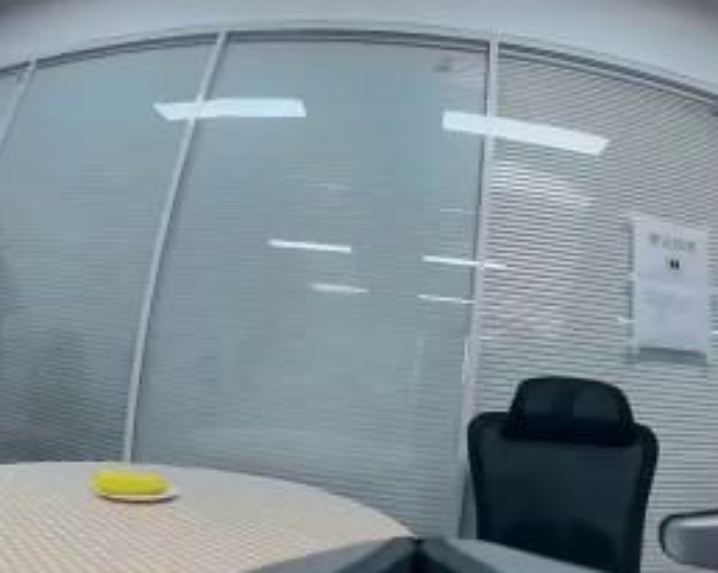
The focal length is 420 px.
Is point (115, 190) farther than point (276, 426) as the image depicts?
Yes

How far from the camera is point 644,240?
1.260 metres

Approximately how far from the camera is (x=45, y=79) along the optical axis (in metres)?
1.743

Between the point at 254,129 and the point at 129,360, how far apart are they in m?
0.929

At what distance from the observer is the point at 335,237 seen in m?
1.372

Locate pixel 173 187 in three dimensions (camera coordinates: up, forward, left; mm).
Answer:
(366, 1479, 671)

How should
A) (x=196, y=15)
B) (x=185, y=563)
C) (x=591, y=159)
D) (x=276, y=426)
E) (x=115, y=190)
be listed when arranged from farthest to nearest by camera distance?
(x=196, y=15) → (x=115, y=190) → (x=591, y=159) → (x=276, y=426) → (x=185, y=563)

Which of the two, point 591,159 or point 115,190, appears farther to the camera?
point 115,190

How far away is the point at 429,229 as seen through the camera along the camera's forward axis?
1345 millimetres

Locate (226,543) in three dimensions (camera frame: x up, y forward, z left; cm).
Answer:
(-43.5, 62.8, 23.6)

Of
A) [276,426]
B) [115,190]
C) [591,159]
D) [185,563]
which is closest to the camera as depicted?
[185,563]

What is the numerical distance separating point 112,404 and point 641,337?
1799 millimetres

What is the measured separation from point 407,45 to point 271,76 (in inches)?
21.06

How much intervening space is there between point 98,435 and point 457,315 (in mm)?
1292

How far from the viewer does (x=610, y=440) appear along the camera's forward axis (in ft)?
3.005

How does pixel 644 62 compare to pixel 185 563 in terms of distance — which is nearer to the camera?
pixel 185 563

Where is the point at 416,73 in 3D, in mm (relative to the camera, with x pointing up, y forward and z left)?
(804, 1502, -201)

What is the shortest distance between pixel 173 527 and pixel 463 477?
82.4 cm

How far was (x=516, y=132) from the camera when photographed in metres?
1.405

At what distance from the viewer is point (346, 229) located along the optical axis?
4.508 feet

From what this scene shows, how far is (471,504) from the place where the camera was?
111.8 cm

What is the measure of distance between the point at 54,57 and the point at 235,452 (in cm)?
205.9

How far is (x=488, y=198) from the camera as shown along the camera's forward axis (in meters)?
1.349
